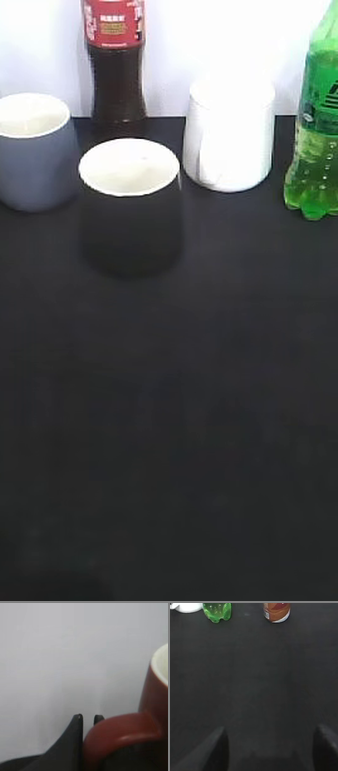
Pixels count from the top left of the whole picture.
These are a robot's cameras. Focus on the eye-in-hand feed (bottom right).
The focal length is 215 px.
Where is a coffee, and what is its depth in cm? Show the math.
Pixel: (275, 609)
Opposite edges: (263, 611), (289, 611)
Size in the image = 289 - 263 = 26 px
Physical size: about 5.3 cm
Distance = focal length * physical size / size in the image = 215 * 5.3 / 26 = 43.8 cm
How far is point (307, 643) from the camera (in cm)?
40.4
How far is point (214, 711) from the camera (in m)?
0.334
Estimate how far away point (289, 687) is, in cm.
34.7
